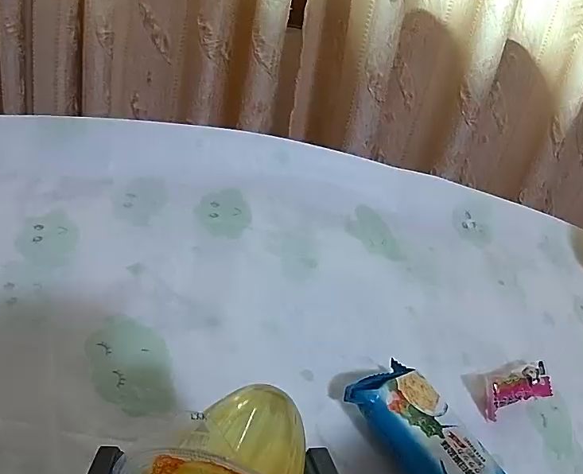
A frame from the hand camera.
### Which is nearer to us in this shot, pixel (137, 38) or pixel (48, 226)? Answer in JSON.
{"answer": "pixel (48, 226)"}

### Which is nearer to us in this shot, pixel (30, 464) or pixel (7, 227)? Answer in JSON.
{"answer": "pixel (30, 464)"}

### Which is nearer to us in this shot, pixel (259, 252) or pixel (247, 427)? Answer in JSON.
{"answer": "pixel (247, 427)"}

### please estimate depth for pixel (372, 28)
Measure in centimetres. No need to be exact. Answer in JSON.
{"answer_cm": 73}

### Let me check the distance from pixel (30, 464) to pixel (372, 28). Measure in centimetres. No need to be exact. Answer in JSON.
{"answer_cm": 75}

